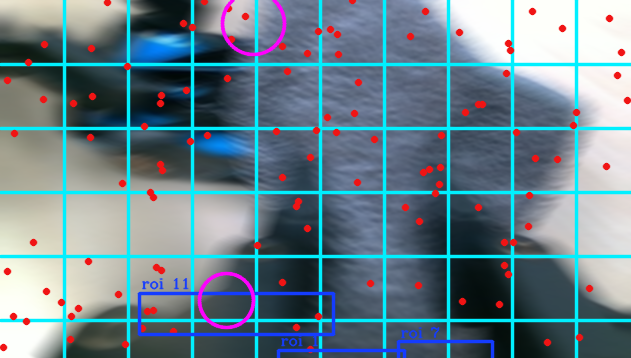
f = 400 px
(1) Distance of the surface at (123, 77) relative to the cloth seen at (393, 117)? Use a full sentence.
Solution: The surface at (123, 77) lies at a distance from the cloth seen at (393, 117) of about 9.8 cm.
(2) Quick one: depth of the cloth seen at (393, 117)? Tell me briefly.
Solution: The depth of the cloth seen at (393, 117) is 9.1 cm.
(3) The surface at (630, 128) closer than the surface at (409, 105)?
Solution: no
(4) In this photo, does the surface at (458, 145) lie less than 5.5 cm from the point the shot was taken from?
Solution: no
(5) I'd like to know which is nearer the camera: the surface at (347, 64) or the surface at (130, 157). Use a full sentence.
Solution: Measured from the camera, the closer of the surface at (347, 64) and the surface at (130, 157) is the surface at (347, 64).
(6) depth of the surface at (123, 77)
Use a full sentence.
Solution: The photo places the surface at (123, 77) at a depth of 13.8 cm.
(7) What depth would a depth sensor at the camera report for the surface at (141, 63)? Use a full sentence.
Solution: In camera coordinates, the surface at (141, 63) has a depth of 17.4 cm.
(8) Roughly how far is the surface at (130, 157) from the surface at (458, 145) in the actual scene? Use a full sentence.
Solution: Between the surface at (130, 157) and the surface at (458, 145), the distance is 12.6 cm.
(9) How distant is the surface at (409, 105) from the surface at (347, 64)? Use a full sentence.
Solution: A string stretched from the surface at (347, 64) to the surface at (409, 105) would measure 1.8 cm.
